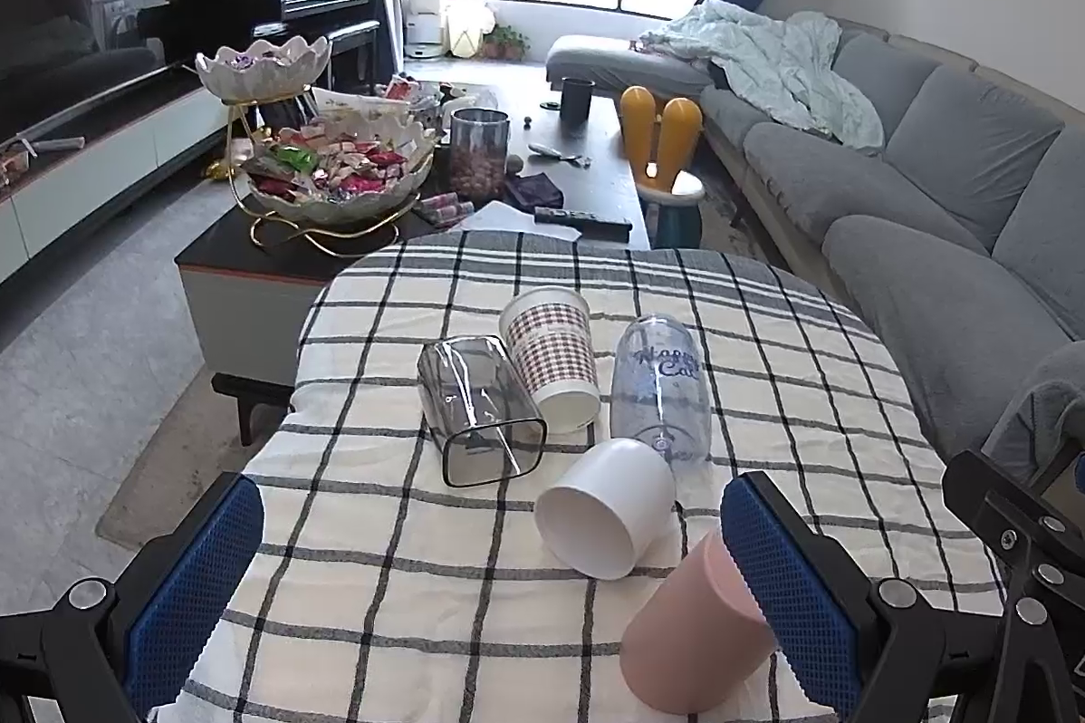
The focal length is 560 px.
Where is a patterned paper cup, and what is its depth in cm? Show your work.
Pixel: (545, 322)
Edges: (539, 288), (559, 431)
Apparent size = sqrt((559 - 539)^2 + (431 - 288)^2) = 144 px
Real size ≈ 11.0 cm
Depth = focal length * real size / apparent size = 560 * 11.0 / 144 = 42.8 cm
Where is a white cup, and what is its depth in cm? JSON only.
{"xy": [611, 503], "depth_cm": 27.6}
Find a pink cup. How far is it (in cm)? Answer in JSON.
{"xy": [702, 633], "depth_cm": 19.8}
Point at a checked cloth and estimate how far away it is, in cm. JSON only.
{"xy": [405, 695], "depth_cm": 23.9}
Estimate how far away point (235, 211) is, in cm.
85.8
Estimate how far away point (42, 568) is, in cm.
67.0
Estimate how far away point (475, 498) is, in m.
0.351
